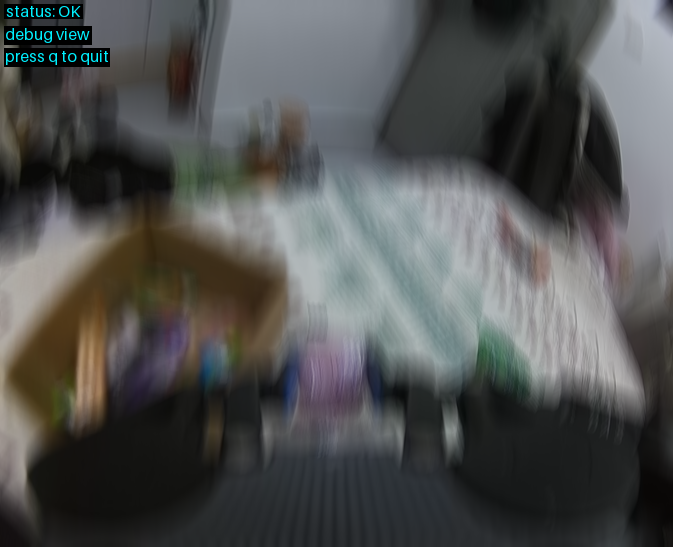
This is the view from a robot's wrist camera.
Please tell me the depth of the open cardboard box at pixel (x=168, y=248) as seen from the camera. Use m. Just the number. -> 0.265
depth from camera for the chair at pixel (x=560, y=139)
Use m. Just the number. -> 0.529
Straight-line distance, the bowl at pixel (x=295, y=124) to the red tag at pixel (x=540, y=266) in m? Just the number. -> 1.097
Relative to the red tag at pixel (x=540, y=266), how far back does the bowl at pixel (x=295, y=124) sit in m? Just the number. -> 0.691
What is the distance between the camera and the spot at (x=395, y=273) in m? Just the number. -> 0.414
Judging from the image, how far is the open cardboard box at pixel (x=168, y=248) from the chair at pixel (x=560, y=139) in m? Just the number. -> 0.788
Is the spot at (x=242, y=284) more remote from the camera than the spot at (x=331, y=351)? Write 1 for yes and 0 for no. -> 1
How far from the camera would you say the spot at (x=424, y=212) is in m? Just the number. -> 0.518
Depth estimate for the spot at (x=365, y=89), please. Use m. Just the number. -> 1.360
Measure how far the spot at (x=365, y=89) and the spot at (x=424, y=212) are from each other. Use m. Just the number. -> 1.191
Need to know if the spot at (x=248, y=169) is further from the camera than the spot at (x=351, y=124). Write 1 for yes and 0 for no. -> 0
